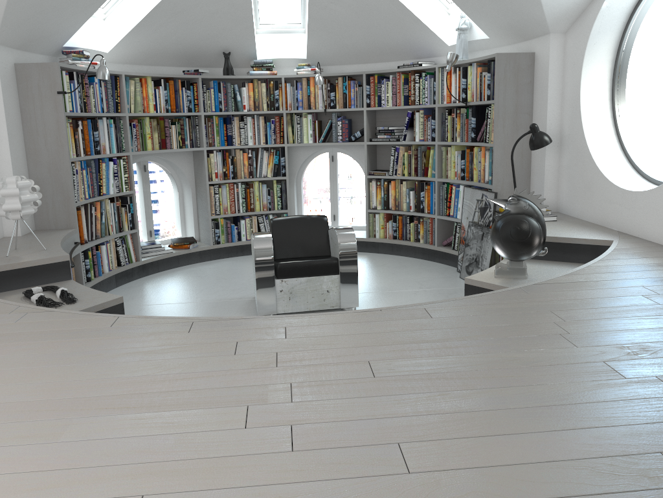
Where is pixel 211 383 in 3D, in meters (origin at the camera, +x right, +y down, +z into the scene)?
(-0.39, 0.49, 1.86)

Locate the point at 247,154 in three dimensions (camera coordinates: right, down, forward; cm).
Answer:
(-97, -90, 665)

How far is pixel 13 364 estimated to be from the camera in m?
2.07

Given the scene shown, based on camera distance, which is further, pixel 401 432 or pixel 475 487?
pixel 401 432

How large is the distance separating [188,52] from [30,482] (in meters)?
5.54

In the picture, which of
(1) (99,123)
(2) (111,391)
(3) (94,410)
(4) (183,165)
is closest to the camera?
(3) (94,410)

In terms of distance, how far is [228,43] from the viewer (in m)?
6.29

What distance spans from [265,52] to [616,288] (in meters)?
5.01

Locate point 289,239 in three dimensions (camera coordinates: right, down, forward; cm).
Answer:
(-36, 7, 495)

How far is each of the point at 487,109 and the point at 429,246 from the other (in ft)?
5.45

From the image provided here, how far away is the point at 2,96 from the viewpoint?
173 inches

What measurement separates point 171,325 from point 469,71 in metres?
4.09

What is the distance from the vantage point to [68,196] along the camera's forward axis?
4.83 meters

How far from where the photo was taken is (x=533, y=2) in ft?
14.2

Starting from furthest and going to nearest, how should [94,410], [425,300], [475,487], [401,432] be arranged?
[425,300], [94,410], [401,432], [475,487]

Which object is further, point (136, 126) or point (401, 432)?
point (136, 126)

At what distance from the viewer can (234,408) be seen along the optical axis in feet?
5.56

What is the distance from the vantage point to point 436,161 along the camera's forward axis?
597 centimetres

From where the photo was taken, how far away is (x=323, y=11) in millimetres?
5979

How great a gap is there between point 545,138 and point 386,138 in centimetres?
215

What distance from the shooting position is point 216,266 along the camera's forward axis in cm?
628

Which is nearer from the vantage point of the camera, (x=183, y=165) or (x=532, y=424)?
(x=532, y=424)

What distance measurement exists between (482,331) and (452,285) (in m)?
3.10
